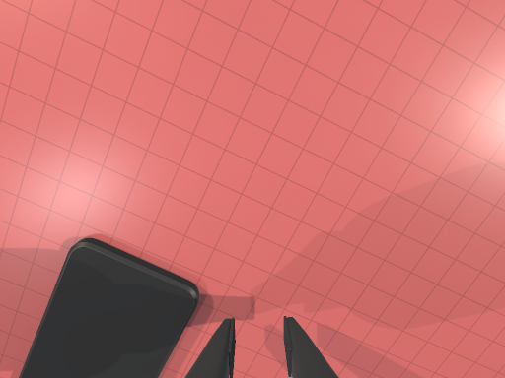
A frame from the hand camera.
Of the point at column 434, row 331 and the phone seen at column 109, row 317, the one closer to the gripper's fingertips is the phone seen at column 109, row 317.
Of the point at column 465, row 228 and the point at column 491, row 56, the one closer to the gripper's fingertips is the point at column 465, row 228.
